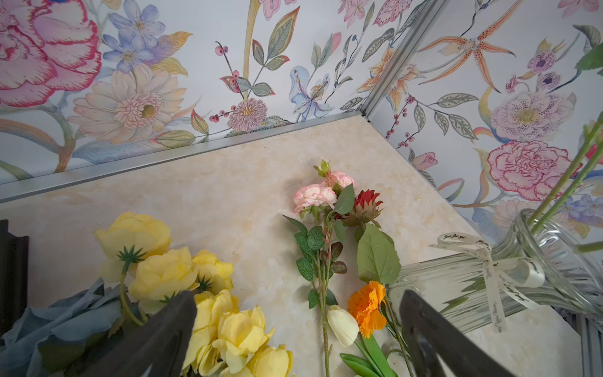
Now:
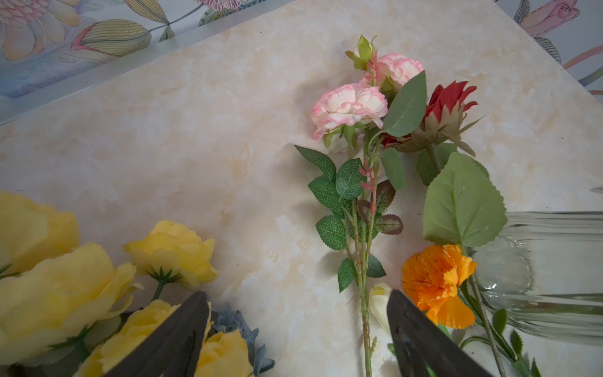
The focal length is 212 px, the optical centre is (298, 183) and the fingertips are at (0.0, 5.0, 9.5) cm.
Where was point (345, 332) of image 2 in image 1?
[312, 342]
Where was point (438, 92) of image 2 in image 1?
[361, 193]
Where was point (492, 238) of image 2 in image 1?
[395, 278]
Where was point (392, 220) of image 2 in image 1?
[340, 264]
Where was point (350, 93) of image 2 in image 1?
[317, 189]
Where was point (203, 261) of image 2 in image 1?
[228, 276]
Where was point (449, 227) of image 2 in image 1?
[372, 270]
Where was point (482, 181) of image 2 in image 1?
[386, 242]
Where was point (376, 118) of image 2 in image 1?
[330, 203]
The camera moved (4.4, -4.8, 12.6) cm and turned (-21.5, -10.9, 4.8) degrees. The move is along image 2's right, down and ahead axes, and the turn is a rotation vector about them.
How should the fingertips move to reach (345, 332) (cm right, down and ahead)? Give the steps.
In image 1: (312, 342)
Lens distortion: small
Without the rotation = (312, 342) rotated by (21.5, 10.9, -4.8) degrees = (356, 241)
Parallax in y = 241 − 332 = -91 px
Pixels from centre = 241 − 183 = 58 px
Depth = (focal length × move down − pixels from centre × move ahead) ÷ parallax = (212 × (-4.8) − 58 × 12.6) ÷ (-91) = (-1017.6 − 730.8) ÷ (-91) = -1748.4 ÷ (-91) = 19.2 cm
Right of the camera ≈ 4.3 cm
Down from the camera ≈ 12.6 cm
Offset = (right, down, depth) − fingertips = (4.3, 12.6, 19.2) − (0.0, 5.0, 9.5) = (4.3, 7.6, 9.7) cm
Between the fingers? no
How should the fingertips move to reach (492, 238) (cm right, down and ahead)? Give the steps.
In image 1: (395, 278)
Lens distortion: small, but non-square pixels can throw off triangulation
Depth by eye ≈ 18.6 cm
Right of the camera ≈ 17.1 cm
Down from the camera ≈ 4.6 cm
Offset = (right, down, depth) − fingertips = (17.1, 4.6, 18.6) − (0.0, 5.0, 9.5) = (17.1, -0.4, 9.1) cm
Between the fingers? no
